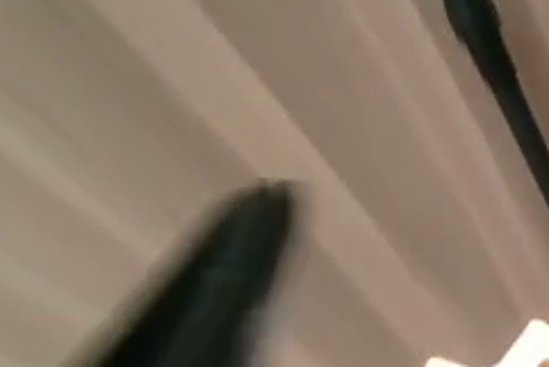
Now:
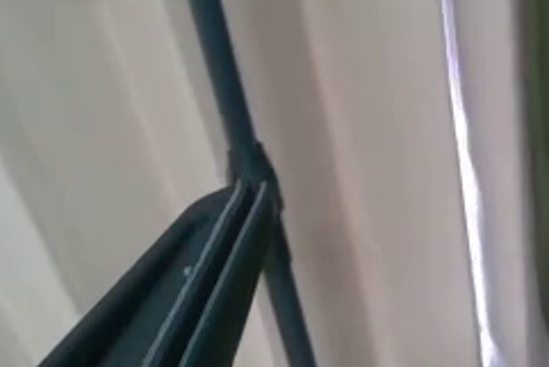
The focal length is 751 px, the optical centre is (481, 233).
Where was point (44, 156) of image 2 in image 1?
[254, 20]
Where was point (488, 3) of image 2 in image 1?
out of view
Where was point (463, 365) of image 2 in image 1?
out of view
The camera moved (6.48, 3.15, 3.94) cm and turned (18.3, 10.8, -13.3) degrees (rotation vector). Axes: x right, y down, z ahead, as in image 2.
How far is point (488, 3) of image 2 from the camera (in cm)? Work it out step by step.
Match in image 1: out of view, so can't triangulate
Depth by eye ≈ 62.4 cm
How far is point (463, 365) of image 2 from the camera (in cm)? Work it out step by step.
Match in image 1: out of view, so can't triangulate
Depth by eye ≈ 88.2 cm
